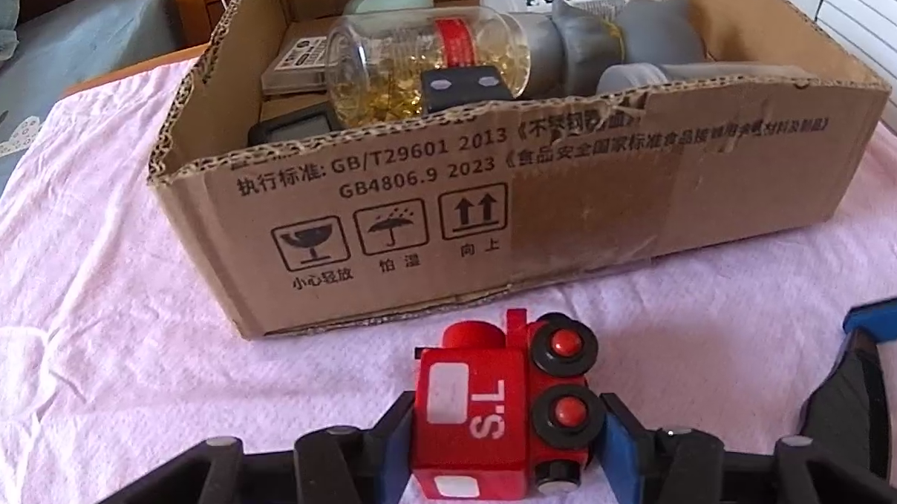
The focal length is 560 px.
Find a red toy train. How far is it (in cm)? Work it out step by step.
Location: (506, 410)
Endpoints: (415, 402), (604, 406)
Apparent span = √((604 - 415)² + (406 - 402)²) = 189 px
Actual span ≈ 4.7 cm
Distance = focal length · actual span / apparent span = 560 · 4.7 / 189 = 13.9 cm
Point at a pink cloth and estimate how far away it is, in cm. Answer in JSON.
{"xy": [89, 356], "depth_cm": 16.9}
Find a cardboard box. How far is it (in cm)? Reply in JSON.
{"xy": [493, 199], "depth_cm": 15.7}
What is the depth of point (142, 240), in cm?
20.9
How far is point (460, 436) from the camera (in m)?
0.13
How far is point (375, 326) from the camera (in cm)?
18.3
